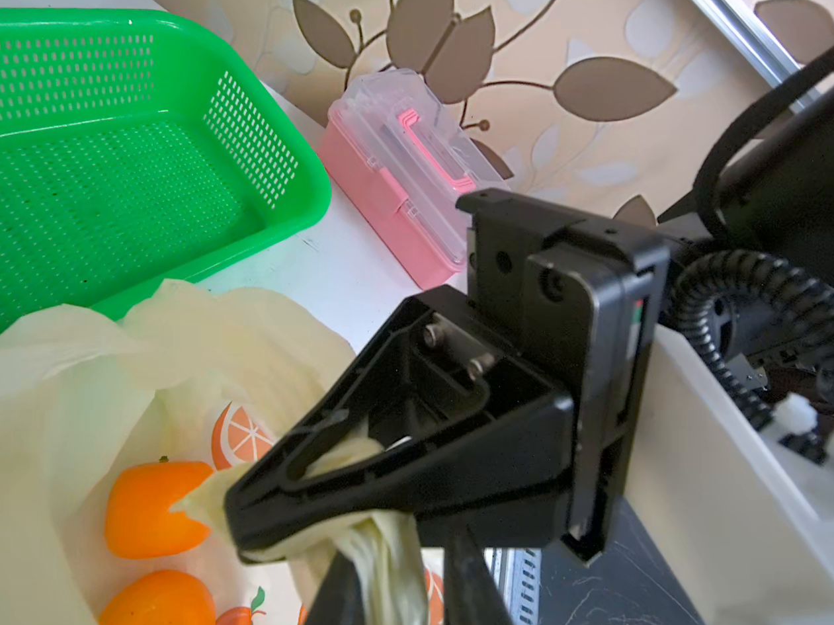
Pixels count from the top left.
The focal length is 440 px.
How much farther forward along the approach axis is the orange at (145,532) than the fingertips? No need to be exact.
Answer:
6 in
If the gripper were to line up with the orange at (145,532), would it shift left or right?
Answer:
left
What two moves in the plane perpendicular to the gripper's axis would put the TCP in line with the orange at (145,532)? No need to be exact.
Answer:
7 in to the left, 7 in down
